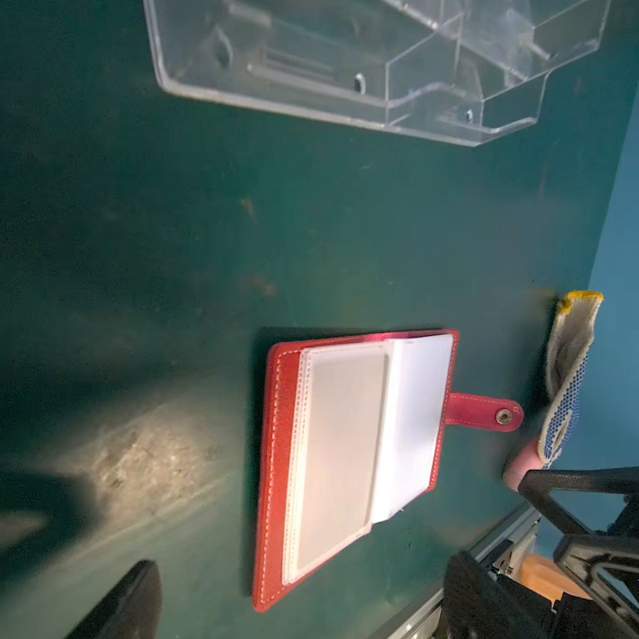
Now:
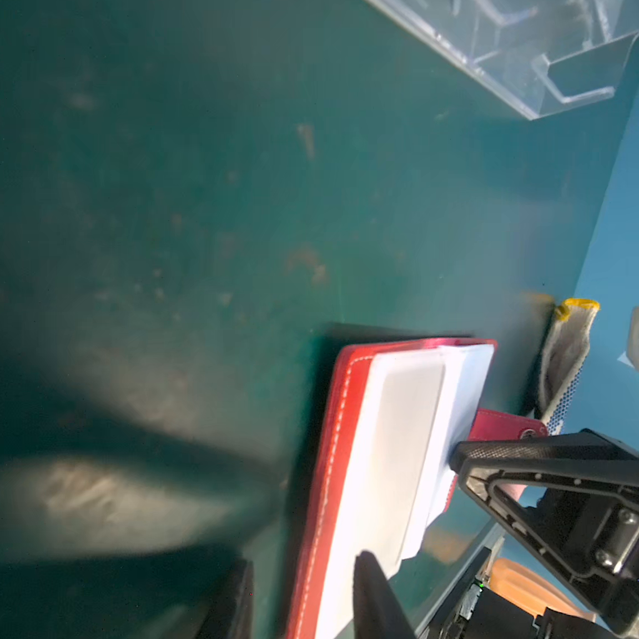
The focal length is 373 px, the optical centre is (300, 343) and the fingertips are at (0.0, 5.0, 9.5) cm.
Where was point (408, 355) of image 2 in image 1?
[344, 348]
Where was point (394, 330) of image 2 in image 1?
[351, 328]
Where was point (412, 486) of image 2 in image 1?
[367, 462]
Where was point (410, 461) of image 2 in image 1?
[360, 439]
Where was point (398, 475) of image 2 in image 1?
[348, 452]
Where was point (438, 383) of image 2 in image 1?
[381, 370]
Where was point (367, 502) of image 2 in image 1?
[318, 475]
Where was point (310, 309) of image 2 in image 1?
[265, 316]
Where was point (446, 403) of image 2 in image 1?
[397, 388]
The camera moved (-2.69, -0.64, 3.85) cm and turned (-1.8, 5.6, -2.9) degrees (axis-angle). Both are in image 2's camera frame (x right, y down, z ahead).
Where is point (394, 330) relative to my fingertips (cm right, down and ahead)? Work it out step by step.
In image 1: (351, 328)
Lens distortion: small
Without the rotation = (351, 328) rotated by (1.8, -5.6, 2.9) degrees = (315, 318)
Parallax in x = 315 - 394 = -79 px
Pixels from centre = 315 - 300 = 15 px
Depth = (focal length · move right - pixels from centre · move ahead) / parallax = (373 · (-2.69) - 15 · 3.85) / (-79) = (-1003.37 - 57.75) / (-79) = -1061.12 / (-79) = 13.4 cm
Right of the camera = (x - centre x) · depth / focal length = (394 - 300) · 13.4 / 373 = 3.4 cm
Down from the camera = (y - centre y) · depth / focal length = (330 - 343) · 13.4 / 373 = -0.5 cm
Offset = (right, down, depth) - fingertips = (3.4, -0.5, 13.4) - (0.0, 5.0, 9.5) = (3.4, -5.5, 3.9) cm
Would the fingertips close on that exact spot? no
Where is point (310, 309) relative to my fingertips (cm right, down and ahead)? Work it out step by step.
In image 1: (265, 316)
Lens distortion: small
Without the rotation = (265, 316) rotated by (1.8, -5.6, 2.9) degrees = (229, 301)
Parallax in x = 229 - 310 = -81 px
Pixels from centre = 229 - 300 = -71 px
Depth = (focal length · move right - pixels from centre · move ahead) / parallax = (373 · (-2.69) - (-71) · 3.85) / (-81) = (-1003.37 - (-273.35)) / (-81) = -730.02 / (-81) = 9.0 cm
Right of the camera = (x - centre x) · depth / focal length = (310 - 300) · 9.0 / 373 = 0.2 cm
Down from the camera = (y - centre y) · depth / focal length = (309 - 343) · 9.0 / 373 = -0.8 cm
Offset = (right, down, depth) - fingertips = (0.2, -0.8, 9.0) - (0.0, 5.0, 9.5) = (0.2, -5.8, -0.5) cm
Would the fingertips close on that exact spot? no
